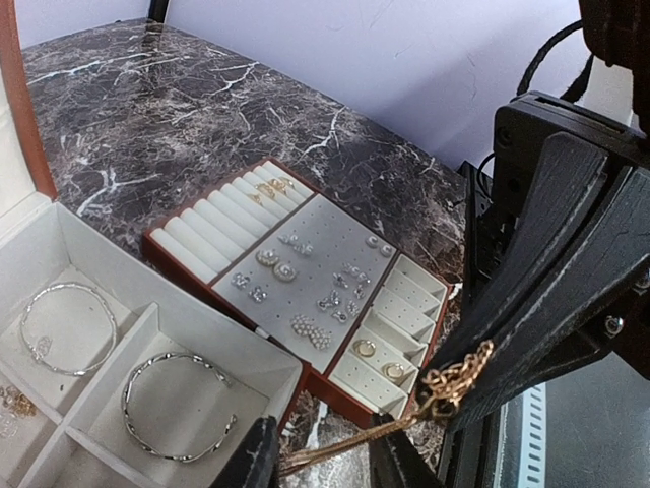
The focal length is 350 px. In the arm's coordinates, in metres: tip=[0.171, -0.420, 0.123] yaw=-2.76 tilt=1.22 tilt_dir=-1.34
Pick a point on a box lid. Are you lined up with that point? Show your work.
Box lid: pixel (25, 175)
Spot straight below the gripper: (250, 469)
Gap right in the image ≈ -0.167 m
Gap up in the image ≈ 0.109 m
Image right, in the arm's axes = (cos(yaw), sin(yaw)) = (cos(-2.76), sin(-2.76)) = (-0.928, -0.372)
Image up, in the arm's axes = (-sin(yaw), cos(yaw)) = (0.372, -0.928)
Move = gap right * image right + gap up * image up = -0.167 * (-0.928, -0.372) + 0.109 * (0.372, -0.928) = (0.196, -0.039) m
Target = tip + move = (0.171, -0.420) + (0.196, -0.039) = (0.367, -0.459) m
Length of the move = sqrt(0.196^2 + (-0.039)^2) = 0.200 m
Lined up (within 0.02 m)? 0.200 >= 0.02, so no
